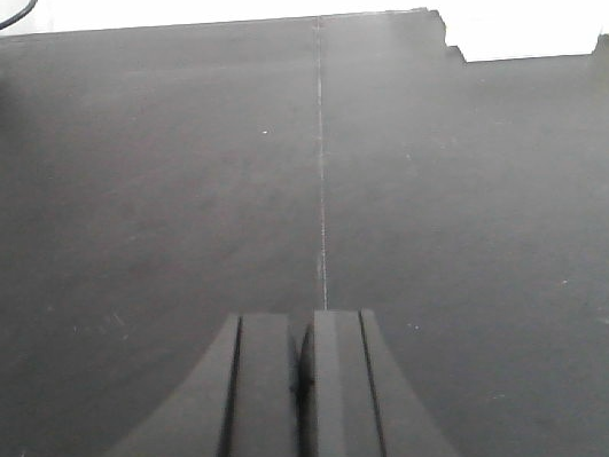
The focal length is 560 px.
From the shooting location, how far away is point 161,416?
0.275ft

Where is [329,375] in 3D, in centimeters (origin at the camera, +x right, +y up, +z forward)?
(0.4, -2.4, 9.2)

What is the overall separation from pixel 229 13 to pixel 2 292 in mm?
535

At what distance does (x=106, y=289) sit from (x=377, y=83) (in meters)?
0.34

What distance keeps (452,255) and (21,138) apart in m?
0.41

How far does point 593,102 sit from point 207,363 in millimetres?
500

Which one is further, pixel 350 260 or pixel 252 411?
pixel 350 260

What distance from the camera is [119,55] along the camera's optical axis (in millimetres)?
686

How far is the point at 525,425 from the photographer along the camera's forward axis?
25.9 cm

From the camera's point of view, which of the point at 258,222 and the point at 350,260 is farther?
the point at 258,222

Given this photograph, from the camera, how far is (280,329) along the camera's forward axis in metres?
0.10

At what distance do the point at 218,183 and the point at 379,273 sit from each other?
0.518 feet

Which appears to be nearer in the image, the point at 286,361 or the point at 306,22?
the point at 286,361

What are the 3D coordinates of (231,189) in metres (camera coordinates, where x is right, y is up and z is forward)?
(-0.056, 0.030, 0.429)

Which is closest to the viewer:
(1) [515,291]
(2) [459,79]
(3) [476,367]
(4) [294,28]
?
(3) [476,367]

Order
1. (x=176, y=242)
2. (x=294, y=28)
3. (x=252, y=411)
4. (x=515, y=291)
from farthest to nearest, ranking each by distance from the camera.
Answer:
(x=294, y=28) → (x=176, y=242) → (x=515, y=291) → (x=252, y=411)

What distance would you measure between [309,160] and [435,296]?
174 millimetres

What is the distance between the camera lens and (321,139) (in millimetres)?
483

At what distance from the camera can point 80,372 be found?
0.983 feet

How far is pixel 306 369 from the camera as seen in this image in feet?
0.32

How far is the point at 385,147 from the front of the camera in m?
0.46

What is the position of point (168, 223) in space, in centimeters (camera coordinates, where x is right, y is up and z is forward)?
(-9.6, 0.3, 39.9)

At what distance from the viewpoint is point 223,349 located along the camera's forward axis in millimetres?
100
